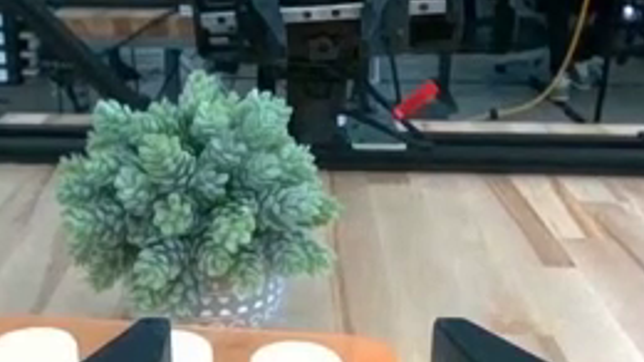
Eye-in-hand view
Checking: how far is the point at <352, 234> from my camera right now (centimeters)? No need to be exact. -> About 62 centimeters.
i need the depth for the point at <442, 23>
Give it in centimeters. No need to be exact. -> About 58 centimeters.
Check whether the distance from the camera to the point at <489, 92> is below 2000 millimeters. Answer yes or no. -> No.
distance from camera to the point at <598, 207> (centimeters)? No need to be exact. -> About 69 centimeters.
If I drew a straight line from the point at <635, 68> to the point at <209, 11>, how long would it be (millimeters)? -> About 4070 millimeters.
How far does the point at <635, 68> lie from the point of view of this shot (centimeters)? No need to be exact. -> About 427 centimeters.
